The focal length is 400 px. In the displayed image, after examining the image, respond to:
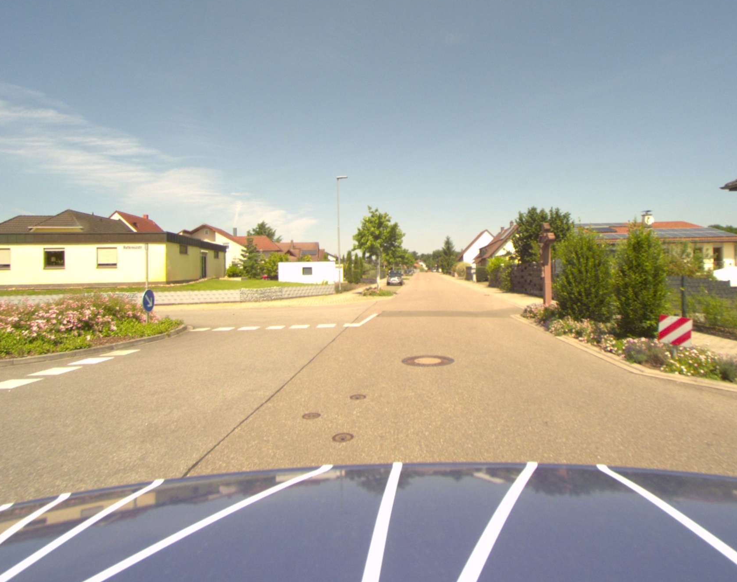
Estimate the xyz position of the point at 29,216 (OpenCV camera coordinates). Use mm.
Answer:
(-35759, -8103, 44880)

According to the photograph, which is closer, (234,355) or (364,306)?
(234,355)

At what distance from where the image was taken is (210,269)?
36221 mm

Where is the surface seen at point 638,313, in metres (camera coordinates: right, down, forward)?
(4.81, 0.39, 6.71)

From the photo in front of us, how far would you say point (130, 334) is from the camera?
10.3 metres

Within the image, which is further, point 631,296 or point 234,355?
point 234,355

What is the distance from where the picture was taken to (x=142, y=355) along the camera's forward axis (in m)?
8.91

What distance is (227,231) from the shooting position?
7641 centimetres

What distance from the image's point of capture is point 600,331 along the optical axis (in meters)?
8.47

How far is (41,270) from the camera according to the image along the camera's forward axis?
26.5m

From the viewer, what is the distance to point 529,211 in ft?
75.0

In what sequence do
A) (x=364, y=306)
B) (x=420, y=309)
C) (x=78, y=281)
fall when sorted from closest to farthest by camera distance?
(x=420, y=309) < (x=364, y=306) < (x=78, y=281)

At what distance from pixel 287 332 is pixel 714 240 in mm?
34439

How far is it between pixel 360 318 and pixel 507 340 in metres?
5.83

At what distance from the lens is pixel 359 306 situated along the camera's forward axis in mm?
19604

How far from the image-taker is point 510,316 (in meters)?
13.7

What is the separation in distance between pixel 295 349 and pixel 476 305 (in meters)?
11.3

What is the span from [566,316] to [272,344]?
280 inches

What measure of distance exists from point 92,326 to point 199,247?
24.4m

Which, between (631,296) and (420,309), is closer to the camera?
(631,296)

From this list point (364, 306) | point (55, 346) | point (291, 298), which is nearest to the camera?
point (55, 346)

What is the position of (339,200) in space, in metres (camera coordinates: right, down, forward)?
(-1.84, -6.34, 27.54)

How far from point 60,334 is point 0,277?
932 inches
